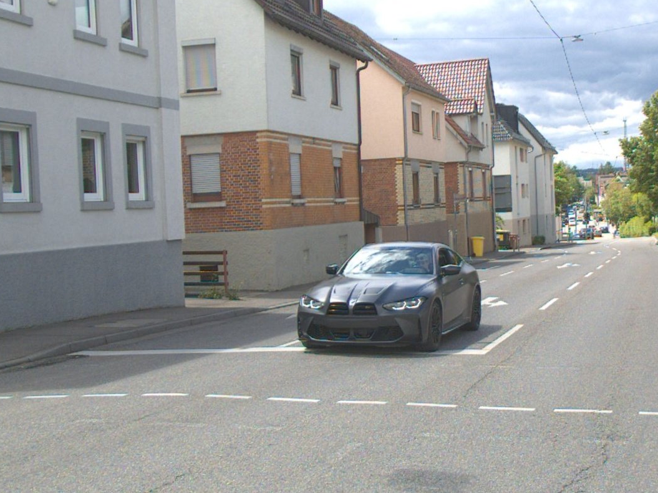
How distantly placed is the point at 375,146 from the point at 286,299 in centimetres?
1834

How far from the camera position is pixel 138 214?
69.9ft

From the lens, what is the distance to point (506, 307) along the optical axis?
20348mm

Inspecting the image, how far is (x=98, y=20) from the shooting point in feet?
66.2

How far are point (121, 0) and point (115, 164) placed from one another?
129 inches

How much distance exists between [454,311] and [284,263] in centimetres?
1468

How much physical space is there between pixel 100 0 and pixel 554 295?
11.6 meters

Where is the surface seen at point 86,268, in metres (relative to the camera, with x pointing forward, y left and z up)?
(19.34, 4.55, -0.40)

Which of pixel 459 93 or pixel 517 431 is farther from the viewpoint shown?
pixel 459 93

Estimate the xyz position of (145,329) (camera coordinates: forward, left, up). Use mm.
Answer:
(17416, 3101, -1344)

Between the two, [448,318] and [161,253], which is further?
[161,253]

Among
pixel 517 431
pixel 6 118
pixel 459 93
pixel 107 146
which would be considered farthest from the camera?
pixel 459 93

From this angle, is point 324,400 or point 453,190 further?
point 453,190

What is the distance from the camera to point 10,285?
17.2 m

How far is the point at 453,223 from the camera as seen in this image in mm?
55695

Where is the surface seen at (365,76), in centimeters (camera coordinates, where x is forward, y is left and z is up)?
(4300, -157, 694)

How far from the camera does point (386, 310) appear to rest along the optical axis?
514 inches

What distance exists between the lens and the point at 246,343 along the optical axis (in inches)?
608

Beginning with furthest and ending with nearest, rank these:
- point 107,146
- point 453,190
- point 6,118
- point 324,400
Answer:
point 453,190 → point 107,146 → point 6,118 → point 324,400

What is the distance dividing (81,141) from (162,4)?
4427mm

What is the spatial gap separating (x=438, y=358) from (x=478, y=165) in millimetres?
47762

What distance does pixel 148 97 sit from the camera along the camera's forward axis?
861 inches

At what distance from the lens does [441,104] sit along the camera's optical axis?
4995cm
